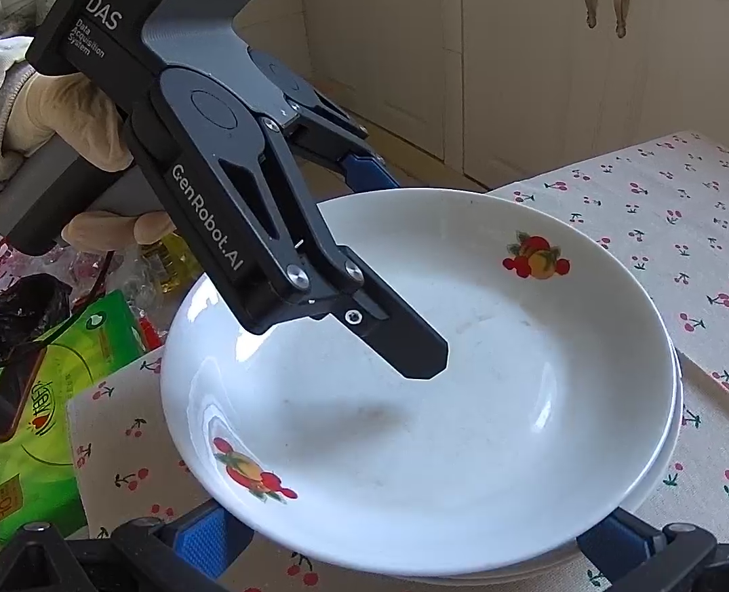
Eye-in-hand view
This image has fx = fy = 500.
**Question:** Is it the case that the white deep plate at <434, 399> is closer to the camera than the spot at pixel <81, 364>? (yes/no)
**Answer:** Yes.

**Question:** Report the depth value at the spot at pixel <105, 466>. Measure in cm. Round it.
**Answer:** From the viewpoint of this photo, the spot at pixel <105, 466> is 22 cm away.

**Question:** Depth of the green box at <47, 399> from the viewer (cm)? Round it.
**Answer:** The camera's distance to the green box at <47, 399> comes out to 56 cm.

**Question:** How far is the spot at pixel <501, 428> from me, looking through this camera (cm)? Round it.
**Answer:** The spot at pixel <501, 428> appears at a camera distance of 15 cm.

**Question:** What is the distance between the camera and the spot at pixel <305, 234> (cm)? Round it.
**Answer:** The camera sees the spot at pixel <305, 234> at a depth of 14 cm.

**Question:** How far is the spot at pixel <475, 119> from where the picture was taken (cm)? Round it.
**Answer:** The depth of the spot at pixel <475, 119> is 110 cm.

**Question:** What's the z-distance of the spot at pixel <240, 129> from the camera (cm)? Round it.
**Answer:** The camera is separated from the spot at pixel <240, 129> by 14 cm.

